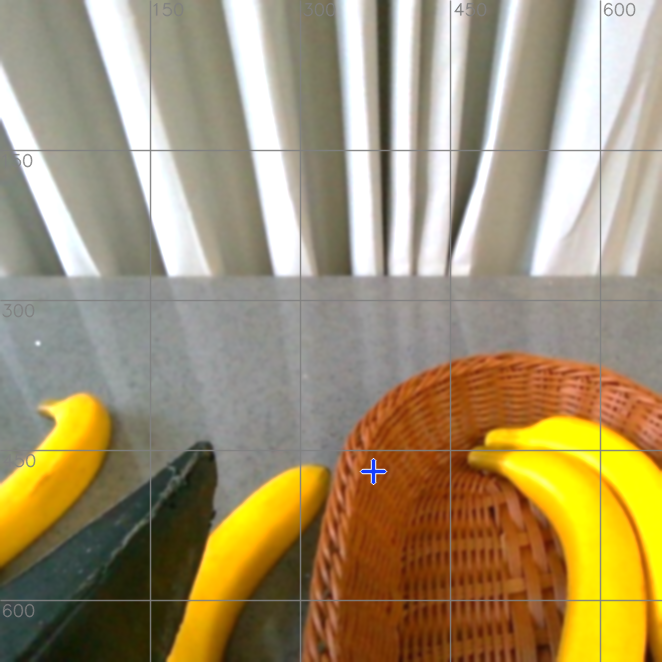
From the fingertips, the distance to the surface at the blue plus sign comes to 0.244 m.
